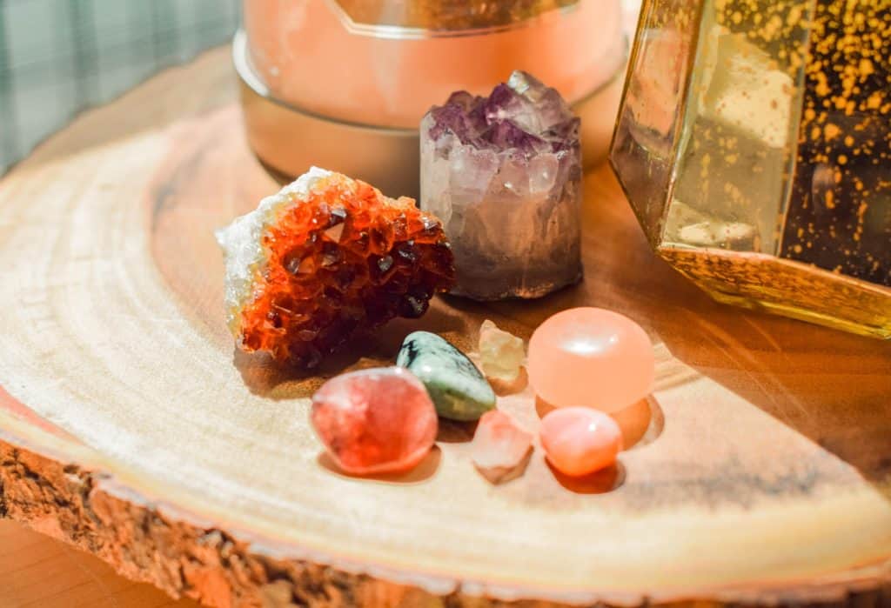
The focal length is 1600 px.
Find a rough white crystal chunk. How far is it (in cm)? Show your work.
Location: (506, 189)
Edges: (495, 87), (522, 296)
Size in the image = sqrt((522 - 495)**2 + (296 - 87)**2) = 211 px
Real size ~ 4.3 cm
Depth = focal length * real size / size in the image = 1600 * 4.3 / 211 = 32.6 cm
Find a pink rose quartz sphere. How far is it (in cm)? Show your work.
Location: (591, 359)
Edges: (528, 354), (655, 366)
Size in the image = sqrt((655 - 528)**2 + (366 - 354)**2) = 128 px
Real size ~ 2.4 cm
Depth = focal length * real size / size in the image = 1600 * 2.4 / 128 = 30.0 cm
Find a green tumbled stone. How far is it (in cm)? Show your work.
Location: (446, 377)
Edges: (406, 337), (484, 413)
Size in the image = sqrt((484 - 406)**2 + (413 - 337)**2) = 109 px
Real size ~ 2.0 cm
Depth = focal length * real size / size in the image = 1600 * 2.0 / 109 = 29.4 cm
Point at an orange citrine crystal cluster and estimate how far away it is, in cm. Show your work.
Location: (336, 268)
Edges: (231, 319), (438, 220)
Size in the image = sqrt((438 - 231)**2 + (319 - 220)**2) = 229 px
Real size ~ 4.5 cm
Depth = focal length * real size / size in the image = 1600 * 4.5 / 229 = 31.4 cm
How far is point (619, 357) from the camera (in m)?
0.296
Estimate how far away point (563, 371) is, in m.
0.299
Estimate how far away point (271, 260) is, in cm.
30.6
